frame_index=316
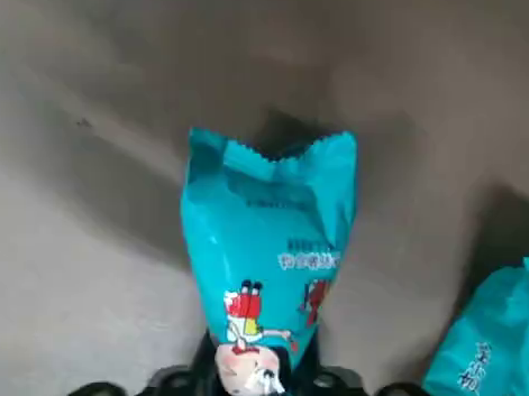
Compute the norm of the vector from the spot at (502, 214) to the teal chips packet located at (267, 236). about 13cm
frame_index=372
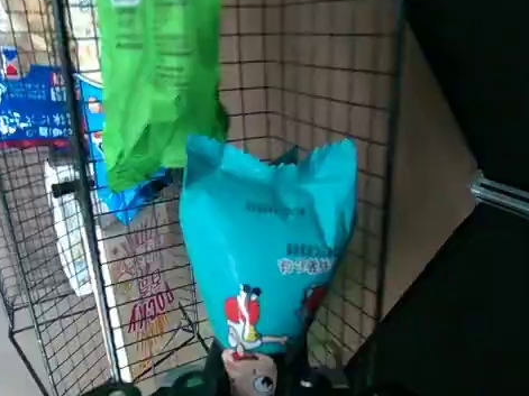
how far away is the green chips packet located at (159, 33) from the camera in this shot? about 15cm
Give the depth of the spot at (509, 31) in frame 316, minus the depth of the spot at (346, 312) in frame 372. -66cm
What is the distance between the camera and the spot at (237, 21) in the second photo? about 55cm
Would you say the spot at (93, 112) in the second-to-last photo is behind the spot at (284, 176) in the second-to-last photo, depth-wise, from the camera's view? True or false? true
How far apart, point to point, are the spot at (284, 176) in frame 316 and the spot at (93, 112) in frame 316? about 7cm
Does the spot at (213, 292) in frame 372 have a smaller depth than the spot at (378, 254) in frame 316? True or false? true
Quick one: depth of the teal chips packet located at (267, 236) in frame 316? about 11cm
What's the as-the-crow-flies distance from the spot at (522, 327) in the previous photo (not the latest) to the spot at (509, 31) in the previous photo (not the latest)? about 11cm
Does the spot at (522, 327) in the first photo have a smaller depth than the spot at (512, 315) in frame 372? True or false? true
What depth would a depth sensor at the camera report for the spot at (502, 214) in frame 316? about 18cm
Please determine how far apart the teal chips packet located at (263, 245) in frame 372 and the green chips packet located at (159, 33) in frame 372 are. about 9cm
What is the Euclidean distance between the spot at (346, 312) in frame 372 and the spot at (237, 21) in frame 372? about 55cm
